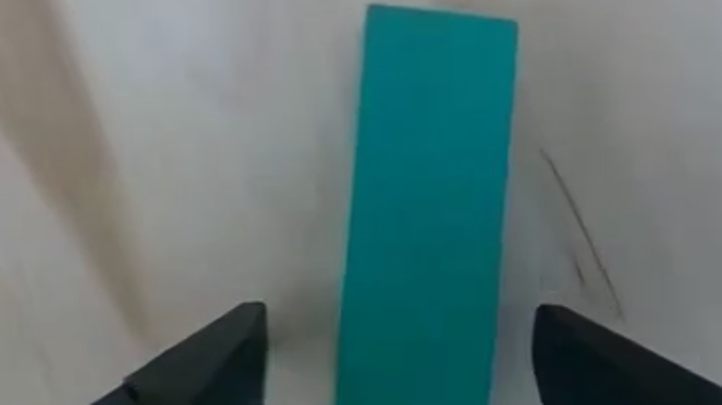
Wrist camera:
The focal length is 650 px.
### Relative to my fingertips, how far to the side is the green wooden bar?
Right: 2 millimetres.

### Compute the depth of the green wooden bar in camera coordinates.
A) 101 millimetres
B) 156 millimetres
A) 101 millimetres

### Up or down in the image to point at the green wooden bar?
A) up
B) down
A) up

